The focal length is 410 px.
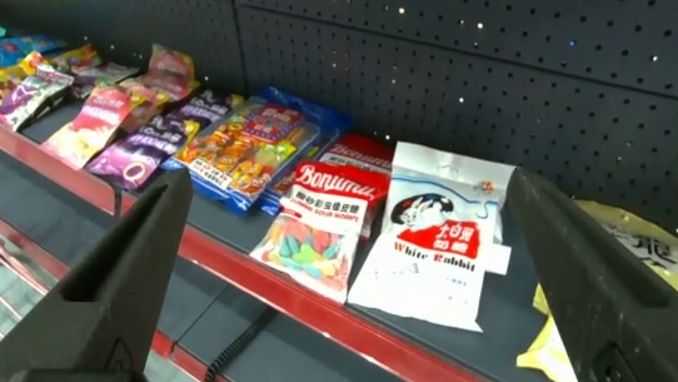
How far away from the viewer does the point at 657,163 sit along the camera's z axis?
1.662 ft

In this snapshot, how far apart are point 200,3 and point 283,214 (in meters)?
0.418

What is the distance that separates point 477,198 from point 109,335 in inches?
18.68

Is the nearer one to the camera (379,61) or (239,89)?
(379,61)

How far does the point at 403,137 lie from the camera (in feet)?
2.167

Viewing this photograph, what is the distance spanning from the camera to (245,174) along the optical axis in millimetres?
556

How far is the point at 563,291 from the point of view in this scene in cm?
10.1

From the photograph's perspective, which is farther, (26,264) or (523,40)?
(26,264)

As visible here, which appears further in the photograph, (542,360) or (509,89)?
(509,89)

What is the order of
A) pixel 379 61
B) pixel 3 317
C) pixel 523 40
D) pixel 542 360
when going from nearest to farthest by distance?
pixel 542 360
pixel 523 40
pixel 379 61
pixel 3 317

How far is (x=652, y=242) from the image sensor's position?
1.679ft

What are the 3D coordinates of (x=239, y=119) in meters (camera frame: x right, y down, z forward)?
(-0.156, -0.112, 0.645)

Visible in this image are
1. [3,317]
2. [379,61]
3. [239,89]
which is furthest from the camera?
[3,317]

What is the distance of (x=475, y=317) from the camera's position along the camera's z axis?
1.466 ft

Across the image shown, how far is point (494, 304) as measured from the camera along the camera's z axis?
45.9 cm

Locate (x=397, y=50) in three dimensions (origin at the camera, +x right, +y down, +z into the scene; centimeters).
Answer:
(8.0, -19.2, 57.3)

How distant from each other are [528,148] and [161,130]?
556 mm

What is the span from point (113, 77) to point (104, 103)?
0.541 feet

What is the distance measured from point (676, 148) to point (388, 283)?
0.362 meters

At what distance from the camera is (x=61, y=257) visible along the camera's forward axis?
98.8 cm

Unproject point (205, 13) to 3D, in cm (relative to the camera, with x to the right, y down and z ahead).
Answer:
(-22.6, -30.2, 69.2)

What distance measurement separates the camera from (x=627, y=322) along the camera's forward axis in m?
0.078

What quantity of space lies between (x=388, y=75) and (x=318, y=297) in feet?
1.092
